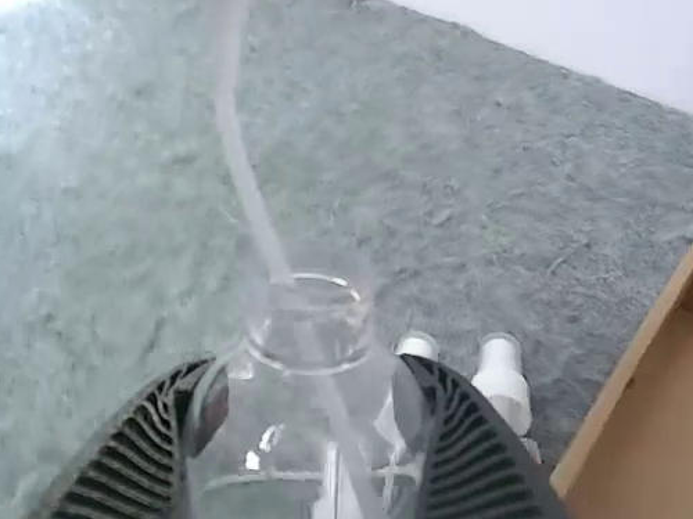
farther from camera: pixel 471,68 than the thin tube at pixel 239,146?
Yes.
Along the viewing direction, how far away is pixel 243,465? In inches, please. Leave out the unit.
4.4
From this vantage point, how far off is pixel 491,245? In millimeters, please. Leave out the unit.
377
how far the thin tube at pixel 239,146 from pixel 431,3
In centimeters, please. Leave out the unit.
29.4
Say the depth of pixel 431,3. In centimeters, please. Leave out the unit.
58.9
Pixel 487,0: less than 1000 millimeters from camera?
Yes.
